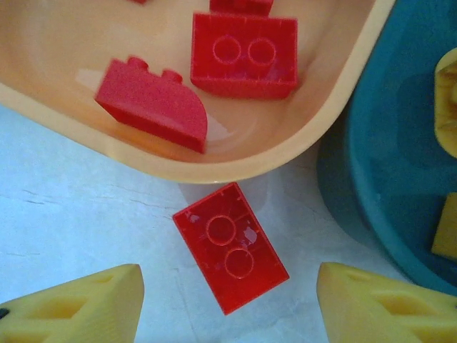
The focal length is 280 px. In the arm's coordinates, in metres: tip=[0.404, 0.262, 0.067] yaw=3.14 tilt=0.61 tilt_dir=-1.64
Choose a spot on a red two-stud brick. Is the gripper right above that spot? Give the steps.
Red two-stud brick: pixel (230, 246)
Spot straight below the gripper: (226, 264)
Gap right in the image ≈ 0.002 m
Gap up in the image ≈ 0.007 m
Image right, in the arm's axes = (cos(yaw), sin(yaw)) = (cos(3.14), sin(3.14)) = (-1.000, 0.002)
Image up, in the arm's axes = (-sin(yaw), cos(yaw)) = (-0.002, -1.000)
Move = gap right · image right + gap up · image up = 0.002 · (-1.000, 0.002) + 0.007 · (-0.002, -1.000) = (-0.002, -0.007) m
Target = tip + move = (0.404, 0.262) + (-0.002, -0.007) = (0.402, 0.255) m
Distance to move = √((-0.002)² + (-0.007)²) = 0.007 m
Lined up (within 0.02 m)? 0.007 < 0.02, so yes
